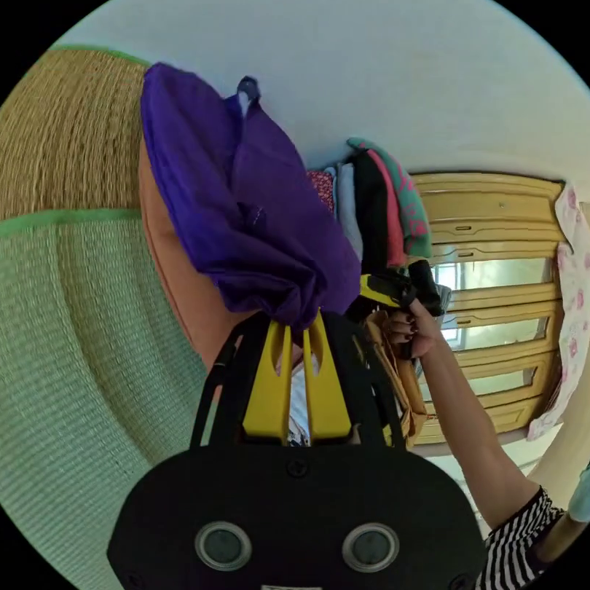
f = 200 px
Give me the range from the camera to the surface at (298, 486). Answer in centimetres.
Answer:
3.9 cm.
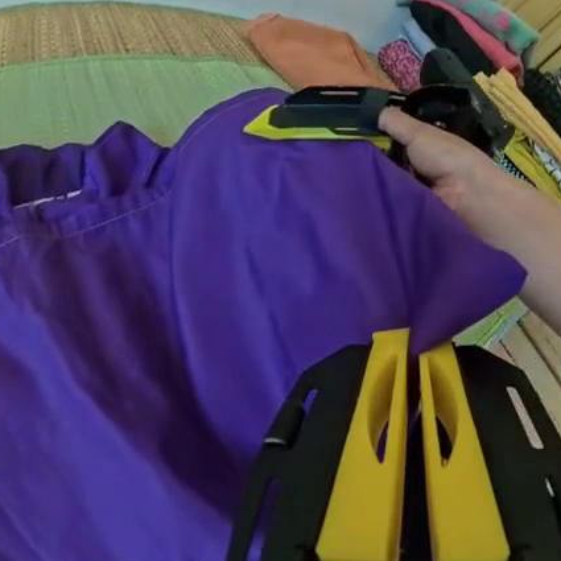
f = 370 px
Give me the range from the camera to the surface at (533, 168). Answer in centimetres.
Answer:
80.5 cm.
